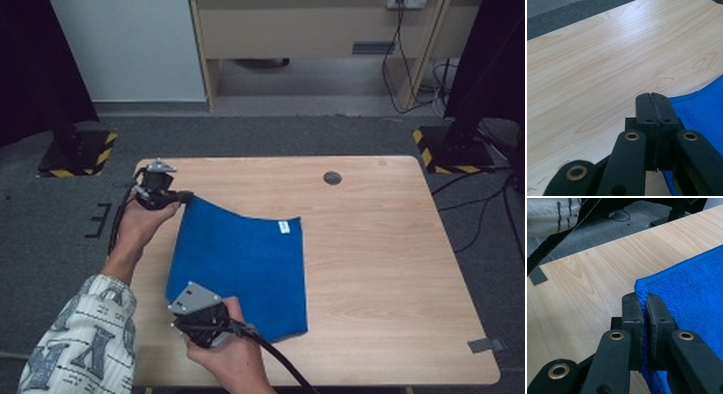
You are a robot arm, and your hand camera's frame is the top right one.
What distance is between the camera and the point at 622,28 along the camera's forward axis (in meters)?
0.312

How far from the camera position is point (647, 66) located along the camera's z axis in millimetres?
271

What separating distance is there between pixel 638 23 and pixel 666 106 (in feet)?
0.842

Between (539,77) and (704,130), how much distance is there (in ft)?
0.774

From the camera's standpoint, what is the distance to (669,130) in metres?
0.083

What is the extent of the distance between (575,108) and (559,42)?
0.127 metres

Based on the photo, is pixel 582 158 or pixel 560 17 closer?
pixel 582 158

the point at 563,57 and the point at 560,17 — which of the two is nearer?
the point at 563,57

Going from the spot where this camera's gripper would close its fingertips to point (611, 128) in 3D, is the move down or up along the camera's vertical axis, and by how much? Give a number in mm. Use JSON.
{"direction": "down", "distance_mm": 31}

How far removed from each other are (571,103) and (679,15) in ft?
0.855

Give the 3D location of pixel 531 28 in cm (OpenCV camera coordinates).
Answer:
(-58.5, -43.8, 113.0)

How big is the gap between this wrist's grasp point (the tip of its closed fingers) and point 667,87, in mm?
150

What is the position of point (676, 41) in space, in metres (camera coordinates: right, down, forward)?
(0.088, -0.097, 0.300)

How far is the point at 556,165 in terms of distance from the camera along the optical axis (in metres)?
0.199

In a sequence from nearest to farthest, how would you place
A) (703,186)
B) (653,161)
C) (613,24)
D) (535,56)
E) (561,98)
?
(703,186) → (653,161) → (561,98) → (535,56) → (613,24)

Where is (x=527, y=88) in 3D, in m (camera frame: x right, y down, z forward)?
(-0.133, -0.013, 0.247)

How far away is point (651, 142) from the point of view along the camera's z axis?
8.4 centimetres

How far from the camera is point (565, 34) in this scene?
0.300 metres

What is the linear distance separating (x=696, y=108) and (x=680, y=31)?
15.4cm

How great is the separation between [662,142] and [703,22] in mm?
322

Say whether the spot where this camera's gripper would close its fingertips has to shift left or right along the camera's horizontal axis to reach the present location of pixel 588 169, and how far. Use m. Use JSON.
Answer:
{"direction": "left", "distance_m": 0.027}

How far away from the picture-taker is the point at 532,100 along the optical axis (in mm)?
238

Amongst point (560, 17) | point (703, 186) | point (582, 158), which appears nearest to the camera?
point (703, 186)

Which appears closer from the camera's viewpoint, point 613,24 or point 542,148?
point 542,148

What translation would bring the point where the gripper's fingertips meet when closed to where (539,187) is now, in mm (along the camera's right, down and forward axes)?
(-104, 86, 75)

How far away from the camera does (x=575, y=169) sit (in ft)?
0.196

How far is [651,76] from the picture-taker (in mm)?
262
